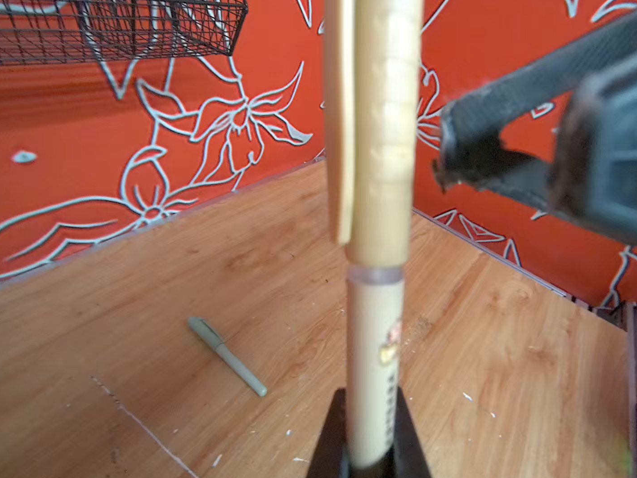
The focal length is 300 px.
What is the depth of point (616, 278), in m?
0.574
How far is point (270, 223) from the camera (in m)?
0.569
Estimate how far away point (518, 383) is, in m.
0.409
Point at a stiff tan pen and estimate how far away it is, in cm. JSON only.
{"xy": [374, 2], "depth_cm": 4.5}
